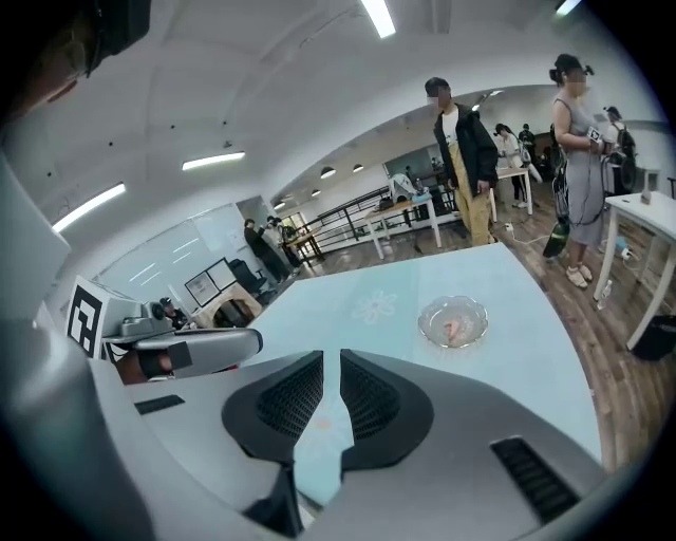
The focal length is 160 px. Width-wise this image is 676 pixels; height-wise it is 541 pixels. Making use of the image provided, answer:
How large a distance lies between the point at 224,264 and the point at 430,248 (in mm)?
3172

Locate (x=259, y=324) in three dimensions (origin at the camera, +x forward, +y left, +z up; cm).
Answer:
(76.7, 40.2, -28.1)

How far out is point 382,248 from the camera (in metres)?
2.83

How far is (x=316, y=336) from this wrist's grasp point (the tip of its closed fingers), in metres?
0.45

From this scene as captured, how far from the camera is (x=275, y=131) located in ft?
9.34

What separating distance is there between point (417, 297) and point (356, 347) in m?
0.24

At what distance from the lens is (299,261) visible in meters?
4.07

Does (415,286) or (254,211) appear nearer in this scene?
(415,286)

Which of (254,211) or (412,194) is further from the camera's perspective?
(254,211)

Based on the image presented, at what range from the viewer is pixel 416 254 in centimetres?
212.3

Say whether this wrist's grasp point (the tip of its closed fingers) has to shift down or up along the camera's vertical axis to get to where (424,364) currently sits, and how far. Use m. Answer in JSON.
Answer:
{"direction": "down", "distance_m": 0.142}

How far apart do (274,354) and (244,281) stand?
3.02 meters

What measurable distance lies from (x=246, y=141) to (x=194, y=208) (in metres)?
1.92

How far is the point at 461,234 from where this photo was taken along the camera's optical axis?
2.02 m

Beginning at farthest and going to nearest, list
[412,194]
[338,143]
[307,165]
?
[307,165] → [338,143] → [412,194]

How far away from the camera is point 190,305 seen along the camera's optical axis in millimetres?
2207

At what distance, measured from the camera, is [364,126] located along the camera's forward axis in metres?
2.32

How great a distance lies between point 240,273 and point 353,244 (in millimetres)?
2612

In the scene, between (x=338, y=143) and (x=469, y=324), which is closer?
(x=469, y=324)

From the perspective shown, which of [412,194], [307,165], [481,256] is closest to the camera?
[481,256]

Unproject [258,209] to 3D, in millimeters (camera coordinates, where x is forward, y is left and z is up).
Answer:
(3975, 2138, 1688)

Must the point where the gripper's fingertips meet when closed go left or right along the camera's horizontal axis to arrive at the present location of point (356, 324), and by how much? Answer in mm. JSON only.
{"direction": "right", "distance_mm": 71}

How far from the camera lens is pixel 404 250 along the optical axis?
7.854 feet

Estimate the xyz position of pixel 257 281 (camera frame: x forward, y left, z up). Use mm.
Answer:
(3273, 1722, -227)

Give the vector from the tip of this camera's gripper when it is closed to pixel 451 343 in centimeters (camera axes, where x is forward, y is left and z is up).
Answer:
(17.8, -25.7, -10.5)

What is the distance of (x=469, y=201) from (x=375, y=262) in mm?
1589

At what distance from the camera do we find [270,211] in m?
4.17
